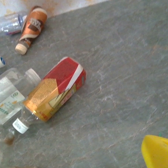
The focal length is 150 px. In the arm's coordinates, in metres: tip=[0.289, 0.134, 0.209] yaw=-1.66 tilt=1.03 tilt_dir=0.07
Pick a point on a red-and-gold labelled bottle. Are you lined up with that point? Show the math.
Red-and-gold labelled bottle: pixel (55, 92)
Where the gripper would land if lowered straight down: (97, 164)
Error right in the image ≈ -0.064 m
Error up in the image ≈ 0.123 m
Image right, in the arm's axes = (cos(yaw), sin(yaw)) = (cos(-1.66), sin(-1.66)) = (-0.089, -0.996)
Image up, in the arm's axes = (-sin(yaw), cos(yaw)) = (0.996, -0.089)
Move = error right * image right + error up * image up = -0.064 * (-0.089, -0.996) + 0.123 * (0.996, -0.089) = (0.128, 0.053) m
Target = tip + move = (0.289, 0.134) + (0.128, 0.053) = (0.417, 0.187) m
Length of the move = sqrt(0.128^2 + 0.053^2) = 0.139 m
Lined up (within 0.02 m)? 0.139 >= 0.02, so no
